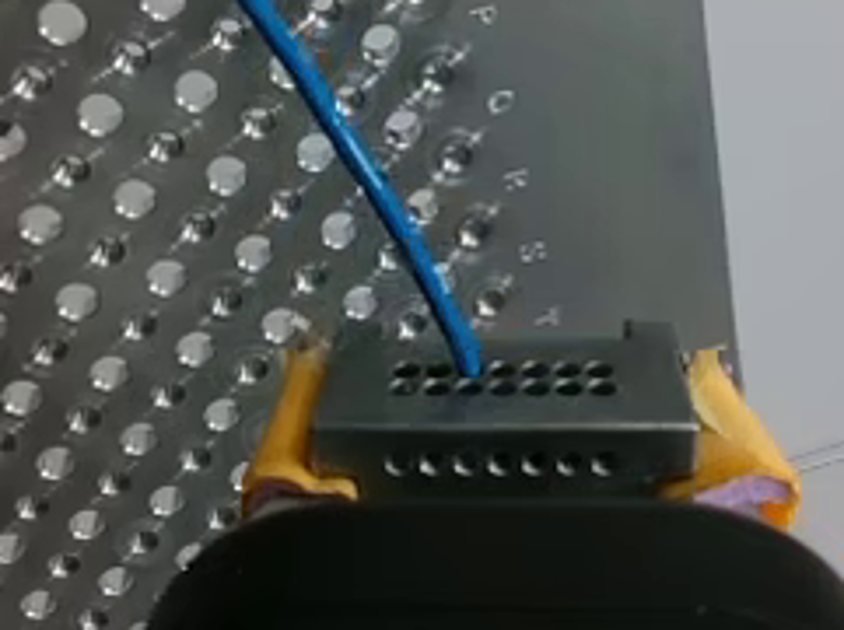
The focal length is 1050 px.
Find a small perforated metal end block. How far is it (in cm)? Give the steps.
Pixel: (569, 425)
Edges: (316, 411), (691, 411)
Size in pixels = 691 - 316 = 375 px
Physical size ≈ 4.0 cm
Distance = focal length · physical size / size in pixels = 1050 · 4.0 / 375 = 11.2 cm
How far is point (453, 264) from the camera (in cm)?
25.1
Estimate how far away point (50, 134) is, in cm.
21.8
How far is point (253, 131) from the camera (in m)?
0.227
